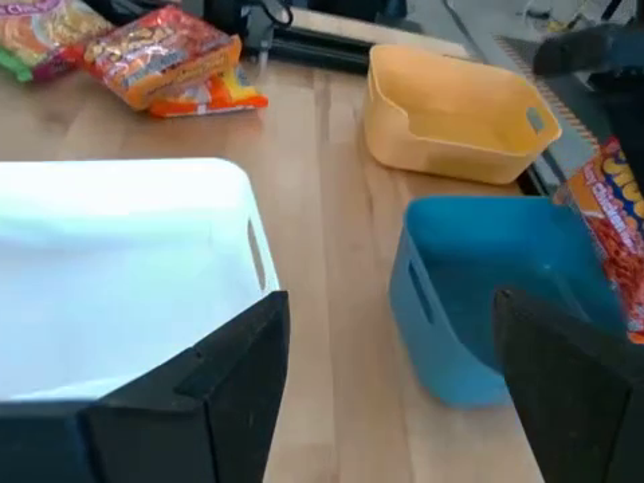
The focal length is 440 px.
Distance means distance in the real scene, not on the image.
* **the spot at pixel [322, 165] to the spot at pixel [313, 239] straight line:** 103 mm
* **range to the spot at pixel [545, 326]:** 78 mm
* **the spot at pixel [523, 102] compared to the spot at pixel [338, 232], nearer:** The spot at pixel [338, 232]
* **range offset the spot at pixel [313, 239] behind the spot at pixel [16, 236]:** 85 mm
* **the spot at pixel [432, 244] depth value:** 366 mm
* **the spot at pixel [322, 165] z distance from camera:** 448 mm
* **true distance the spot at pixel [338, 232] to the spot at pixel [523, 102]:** 301 mm
